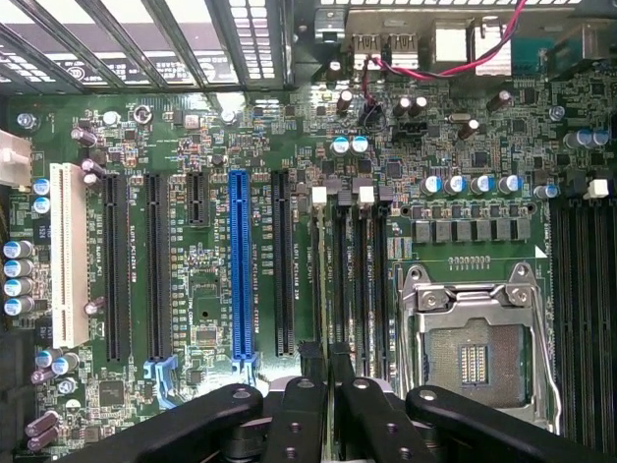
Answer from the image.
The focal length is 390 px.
<question>Find the distance between the processor socket near (477, 351) and the camera.</question>
<answer>The distance between the lens and the processor socket near (477, 351) is 19.4 cm.</answer>
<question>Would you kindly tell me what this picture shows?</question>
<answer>It shows a black robotic gripper over a green computer motherboard that sits inside its case.</answer>
<question>what is distance between the surface at (478, 158) and the surface at (125, 297)</question>
<answer>The estimated distance from the surface at (125, 297) to the surface at (478, 158) is 19.2 cm.</answer>
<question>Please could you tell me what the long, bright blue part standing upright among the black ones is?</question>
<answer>An expansion slot</answer>
<question>Tell me the distance between the camera and the point near (322, 293).</question>
<answer>From where the picture was taken, the point near (322, 293) is about 19.3 cm away.</answer>
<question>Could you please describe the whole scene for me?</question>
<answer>A green computer motherboard fills most of the view, with black, white and blue slots and an empty processor socket in a silver metal frame at the lower right. A black gripper reaches in from the bottom edge. Metal bars and slots of the computer case run along the top, and a twisted red and black wire crosses near the upper right.</answer>
